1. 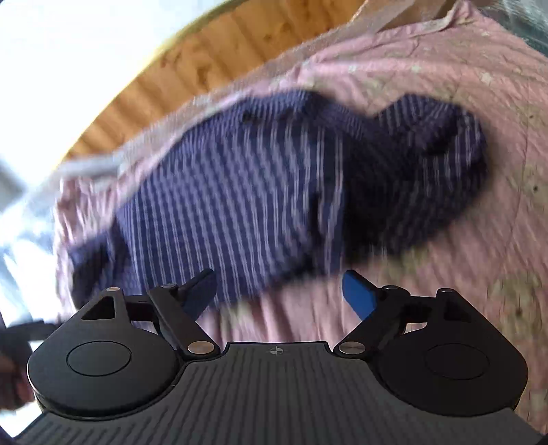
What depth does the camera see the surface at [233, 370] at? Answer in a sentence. That's 5.2 centimeters.
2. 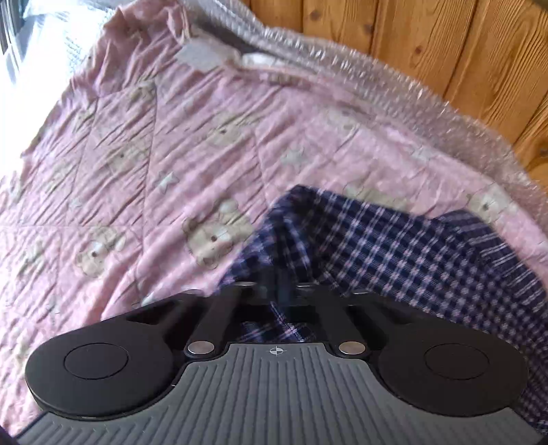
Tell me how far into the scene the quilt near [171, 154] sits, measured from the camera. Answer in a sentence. That's 24.3 centimeters.
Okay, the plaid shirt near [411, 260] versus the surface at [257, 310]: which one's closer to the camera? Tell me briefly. Should be the surface at [257, 310].
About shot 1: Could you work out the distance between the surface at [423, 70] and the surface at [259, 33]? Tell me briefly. About 32.9 centimeters.
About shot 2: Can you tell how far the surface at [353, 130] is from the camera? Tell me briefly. About 23.5 centimeters.
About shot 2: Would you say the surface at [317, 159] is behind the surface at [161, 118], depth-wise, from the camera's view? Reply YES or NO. NO
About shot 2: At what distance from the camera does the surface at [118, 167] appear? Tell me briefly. 24.0 centimeters, roughly.
